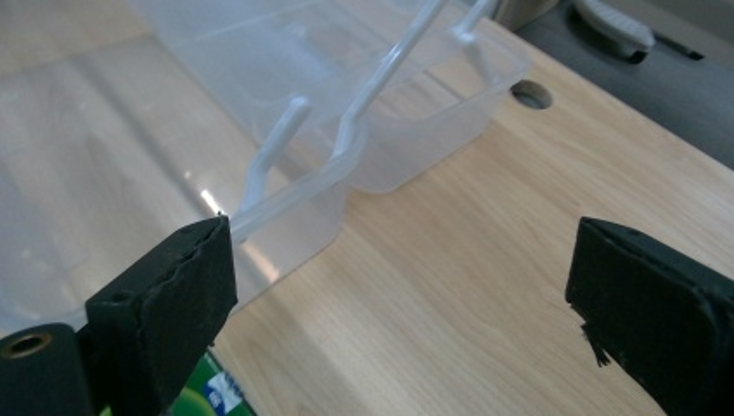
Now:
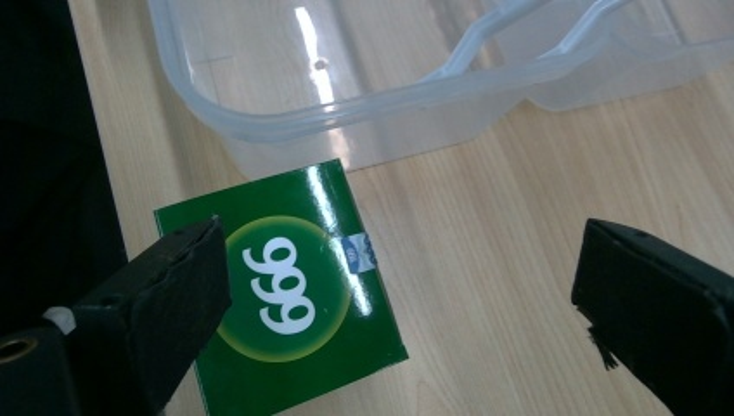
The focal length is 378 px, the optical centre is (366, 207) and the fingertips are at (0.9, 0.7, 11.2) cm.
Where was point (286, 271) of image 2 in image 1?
out of view
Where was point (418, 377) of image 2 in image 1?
out of view
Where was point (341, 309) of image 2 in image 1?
out of view
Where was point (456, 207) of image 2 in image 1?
[340, 304]
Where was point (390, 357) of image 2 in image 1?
out of view
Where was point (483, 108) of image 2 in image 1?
[316, 213]
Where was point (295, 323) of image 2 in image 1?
out of view
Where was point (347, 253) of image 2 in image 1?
[210, 398]
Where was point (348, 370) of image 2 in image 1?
out of view
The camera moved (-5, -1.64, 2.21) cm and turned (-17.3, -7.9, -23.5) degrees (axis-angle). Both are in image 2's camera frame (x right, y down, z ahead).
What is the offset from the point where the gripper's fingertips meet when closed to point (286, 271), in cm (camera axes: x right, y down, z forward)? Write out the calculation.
Match in image 1: out of view, so can't triangulate
Depth ≈ 14.4 cm
Right of the camera = (x - centre x) · depth / focal length = (286 - 366) · 14.4 / 378 = -3.0 cm
Down from the camera = (y - centre y) · depth / focal length = (271 - 207) · 14.4 / 378 = 2.4 cm
Offset = (right, down, depth) - fingertips = (-3.0, 2.4, 14.4) - (0.9, 0.7, 11.2) = (-3.9, 1.7, 3.2) cm
Is that point where the fingertips would close? no
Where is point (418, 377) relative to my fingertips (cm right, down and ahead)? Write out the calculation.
Match in image 1: out of view, so can't triangulate
Depth ≈ 22.2 cm
Right of the camera = (x - centre x) · depth / focal length = (418 - 366) · 22.2 / 378 = 3.1 cm
Down from the camera = (y - centre y) · depth / focal length = (377 - 207) · 22.2 / 378 = 10.0 cm
Offset = (right, down, depth) - fingertips = (3.1, 10.0, 22.2) - (0.9, 0.7, 11.2) = (2.2, 9.3, 11.0) cm
Is that point where the fingertips would close? no
